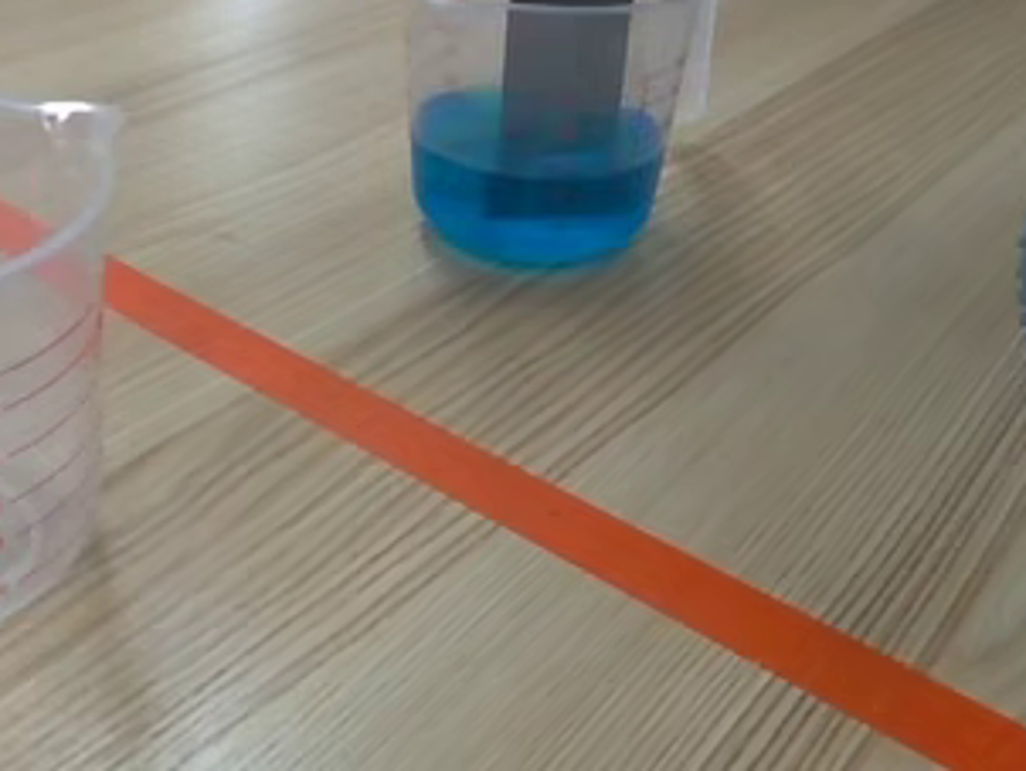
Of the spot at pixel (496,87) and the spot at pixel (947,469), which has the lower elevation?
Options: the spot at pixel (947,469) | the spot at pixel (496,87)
the spot at pixel (947,469)
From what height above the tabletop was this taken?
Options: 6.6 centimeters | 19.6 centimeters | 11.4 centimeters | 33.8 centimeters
19.6 centimeters
